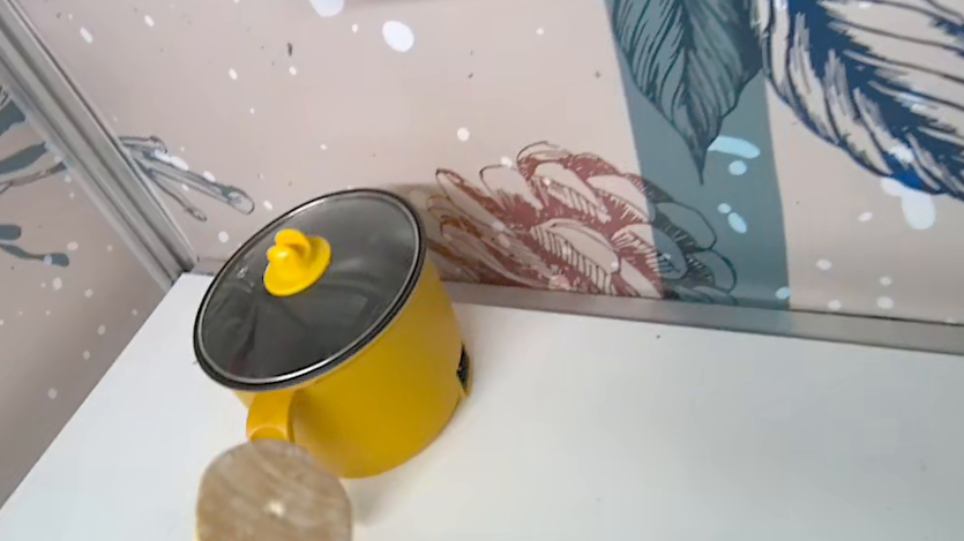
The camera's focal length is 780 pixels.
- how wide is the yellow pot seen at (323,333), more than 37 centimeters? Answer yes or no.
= No
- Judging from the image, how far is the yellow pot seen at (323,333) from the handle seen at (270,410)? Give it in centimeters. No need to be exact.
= 5
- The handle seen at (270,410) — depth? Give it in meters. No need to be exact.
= 0.47
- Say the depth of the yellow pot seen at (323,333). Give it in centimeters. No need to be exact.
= 48
